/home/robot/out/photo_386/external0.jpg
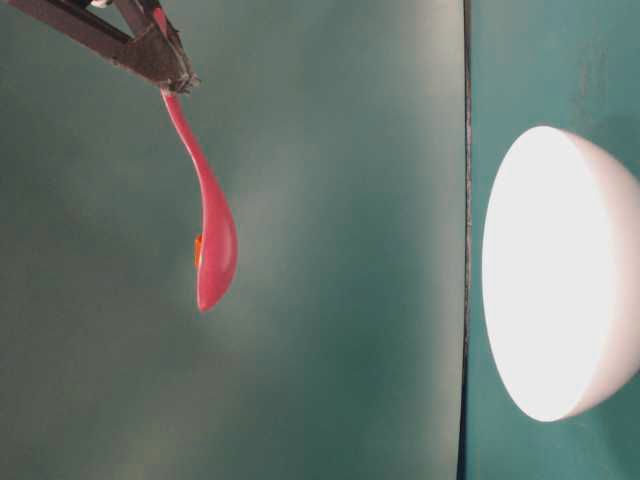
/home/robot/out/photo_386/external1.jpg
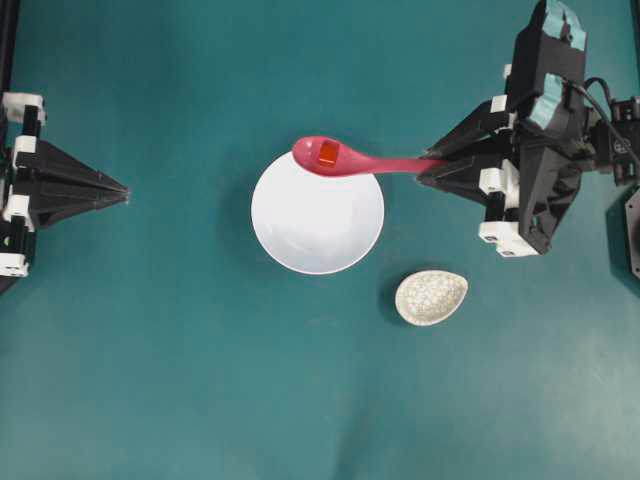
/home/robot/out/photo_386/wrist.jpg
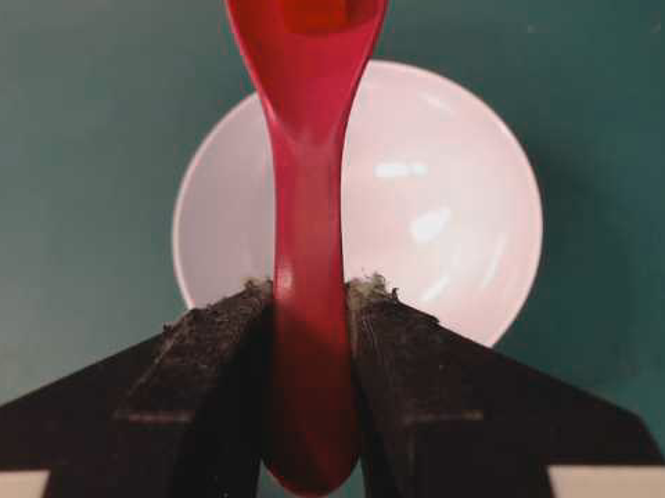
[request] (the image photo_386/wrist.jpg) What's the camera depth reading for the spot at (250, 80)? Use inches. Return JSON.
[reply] {"answer_in": 19.6}
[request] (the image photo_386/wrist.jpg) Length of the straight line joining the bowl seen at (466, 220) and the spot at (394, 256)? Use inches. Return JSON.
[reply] {"answer_in": 1.5}
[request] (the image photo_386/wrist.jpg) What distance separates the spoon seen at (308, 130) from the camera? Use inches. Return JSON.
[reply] {"answer_in": 6.6}
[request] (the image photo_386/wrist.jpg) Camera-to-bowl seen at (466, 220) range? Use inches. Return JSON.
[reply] {"answer_in": 16.7}
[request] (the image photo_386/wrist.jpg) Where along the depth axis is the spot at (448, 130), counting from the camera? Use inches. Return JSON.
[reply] {"answer_in": 16.3}
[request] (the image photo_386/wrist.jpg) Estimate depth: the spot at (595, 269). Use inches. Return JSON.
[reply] {"answer_in": 16.8}
